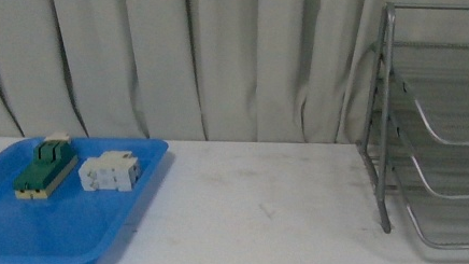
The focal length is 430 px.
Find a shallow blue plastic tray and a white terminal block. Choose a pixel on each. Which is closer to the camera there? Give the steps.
Shallow blue plastic tray: pixel (8, 231), depth: about 54.7 cm
White terminal block: pixel (111, 169), depth: about 61.6 cm
Comparison: 54.7 < 61.6
Answer: shallow blue plastic tray
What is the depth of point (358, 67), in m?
0.674
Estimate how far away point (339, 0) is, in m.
0.611
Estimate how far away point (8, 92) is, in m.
0.704
